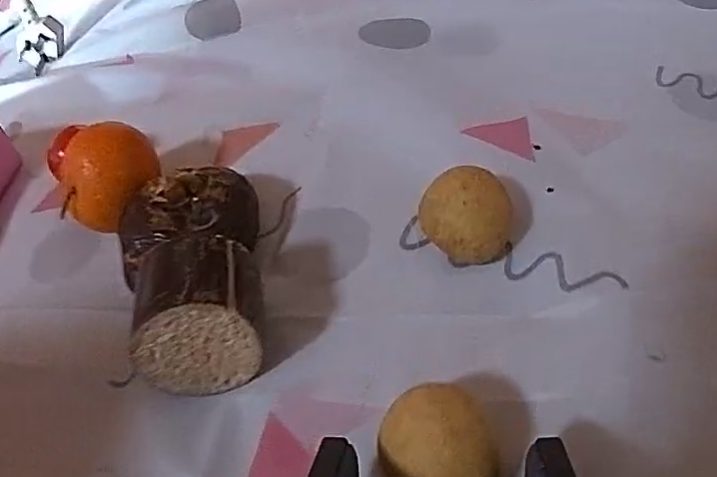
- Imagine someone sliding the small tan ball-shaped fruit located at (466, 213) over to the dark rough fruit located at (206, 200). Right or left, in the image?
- left
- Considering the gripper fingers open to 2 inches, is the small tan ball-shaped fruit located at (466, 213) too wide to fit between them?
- no
